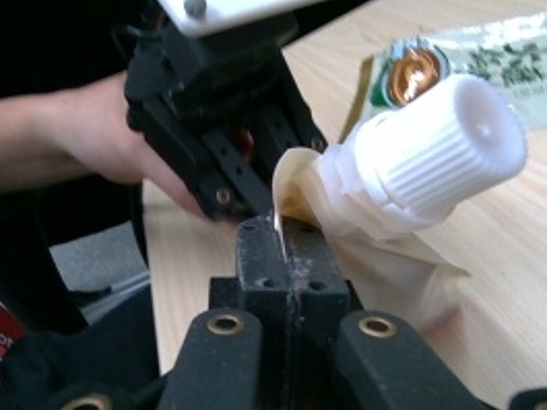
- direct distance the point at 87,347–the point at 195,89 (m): 0.227
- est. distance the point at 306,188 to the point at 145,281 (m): 1.286
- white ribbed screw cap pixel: 428,147
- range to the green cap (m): Not visible.
